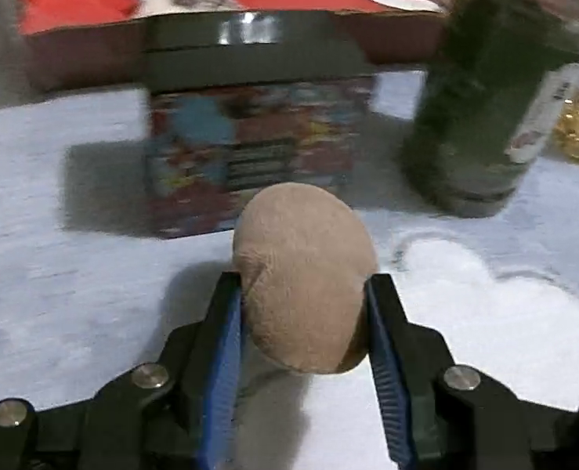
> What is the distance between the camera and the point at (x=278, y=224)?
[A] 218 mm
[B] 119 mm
B
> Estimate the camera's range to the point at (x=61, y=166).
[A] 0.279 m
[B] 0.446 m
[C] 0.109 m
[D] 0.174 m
D
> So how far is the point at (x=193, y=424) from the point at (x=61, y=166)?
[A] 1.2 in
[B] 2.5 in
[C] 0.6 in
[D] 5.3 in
D
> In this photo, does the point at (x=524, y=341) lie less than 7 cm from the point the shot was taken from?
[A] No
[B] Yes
A
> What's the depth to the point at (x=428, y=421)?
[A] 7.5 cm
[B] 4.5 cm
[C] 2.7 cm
A
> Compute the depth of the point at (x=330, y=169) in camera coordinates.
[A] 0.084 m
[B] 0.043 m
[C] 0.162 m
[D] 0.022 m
C
